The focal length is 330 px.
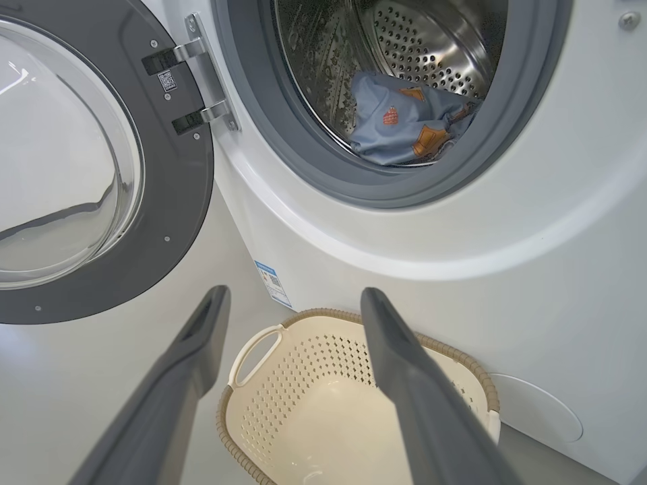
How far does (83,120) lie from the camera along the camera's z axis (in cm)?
33.0

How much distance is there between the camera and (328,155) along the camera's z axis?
397 millimetres

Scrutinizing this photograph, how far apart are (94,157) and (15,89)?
0.10m

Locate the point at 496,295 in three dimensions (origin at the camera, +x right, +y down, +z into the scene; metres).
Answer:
(0.144, 0.044, 0.292)

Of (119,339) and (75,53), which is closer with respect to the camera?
(75,53)

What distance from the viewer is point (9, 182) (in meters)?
0.31

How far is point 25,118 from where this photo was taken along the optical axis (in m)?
0.30

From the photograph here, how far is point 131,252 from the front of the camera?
16.78 inches

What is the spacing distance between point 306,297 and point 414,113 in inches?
12.70

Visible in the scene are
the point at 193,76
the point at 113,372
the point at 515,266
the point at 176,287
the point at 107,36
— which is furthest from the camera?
the point at 176,287

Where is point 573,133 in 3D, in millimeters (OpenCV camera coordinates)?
(147, -65, 206)

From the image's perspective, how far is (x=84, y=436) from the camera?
49.7cm

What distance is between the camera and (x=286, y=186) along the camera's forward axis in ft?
1.41

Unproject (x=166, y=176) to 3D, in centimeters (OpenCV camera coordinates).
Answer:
(-20.3, -8.5, 40.4)

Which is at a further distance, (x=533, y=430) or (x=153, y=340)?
(x=153, y=340)

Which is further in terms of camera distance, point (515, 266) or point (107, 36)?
point (107, 36)

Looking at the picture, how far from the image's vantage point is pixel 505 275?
0.27 meters

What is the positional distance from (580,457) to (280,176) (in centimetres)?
43.7

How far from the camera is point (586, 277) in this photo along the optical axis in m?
0.23

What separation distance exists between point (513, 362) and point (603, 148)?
20.9 cm

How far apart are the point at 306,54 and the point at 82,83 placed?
0.915 feet

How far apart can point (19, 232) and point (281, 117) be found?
0.34m

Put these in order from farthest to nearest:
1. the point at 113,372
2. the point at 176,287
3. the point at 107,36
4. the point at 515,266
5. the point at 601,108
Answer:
the point at 176,287 > the point at 113,372 > the point at 107,36 > the point at 515,266 > the point at 601,108
